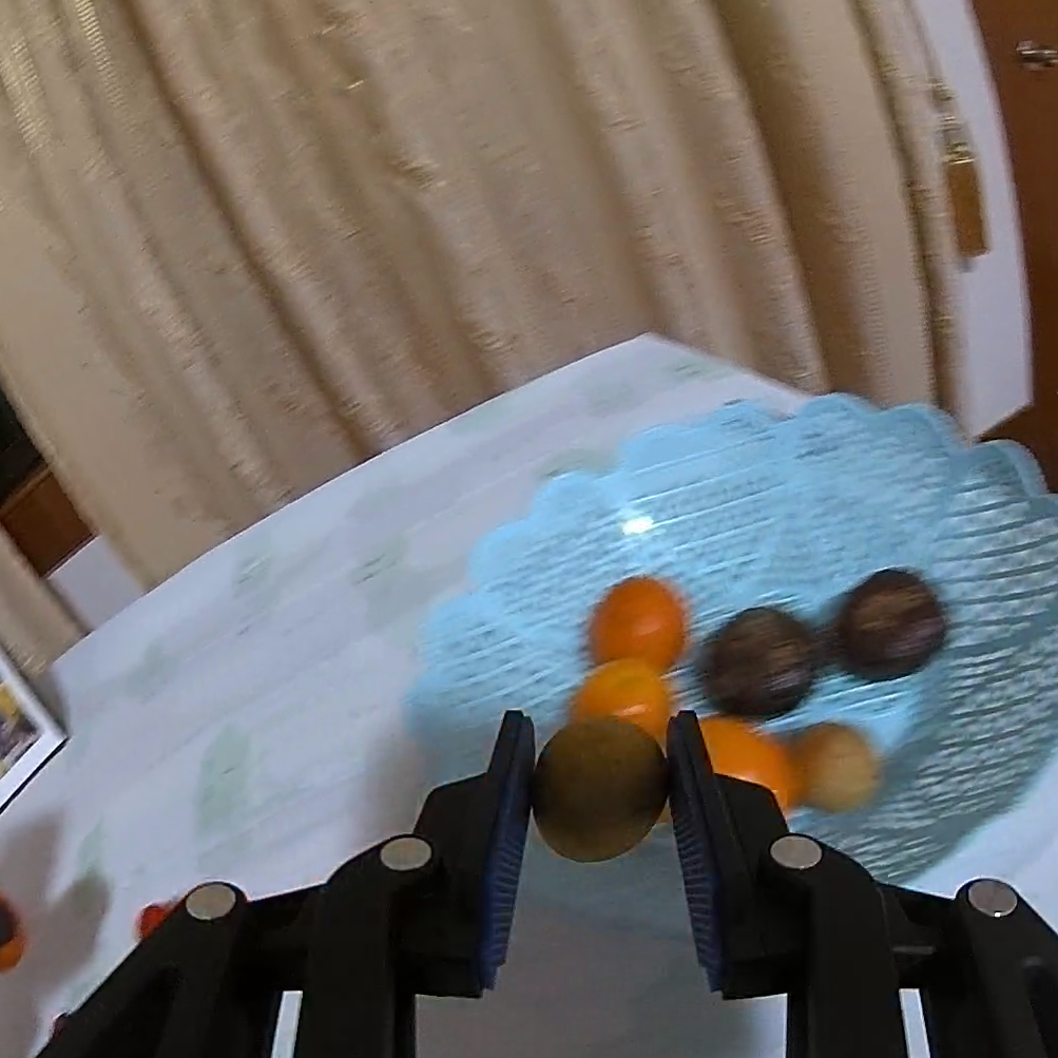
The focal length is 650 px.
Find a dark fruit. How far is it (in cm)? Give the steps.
Position in the image: (762, 657)
Opposite edges: (701, 662), (819, 662)
Size in pixels = 819 − 701 = 118 px
Actual size ≈ 3.9 cm
Distance from the camera = focal length × actual size / size in pixels = 650 × 3.9 / 118 = 21.5 cm
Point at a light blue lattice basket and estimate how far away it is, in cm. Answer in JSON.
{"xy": [745, 504], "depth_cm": 27.1}
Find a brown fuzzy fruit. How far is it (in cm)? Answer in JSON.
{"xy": [598, 794], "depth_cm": 11.1}
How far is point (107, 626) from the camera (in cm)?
45.6
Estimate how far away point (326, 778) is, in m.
0.264
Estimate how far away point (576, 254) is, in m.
0.733
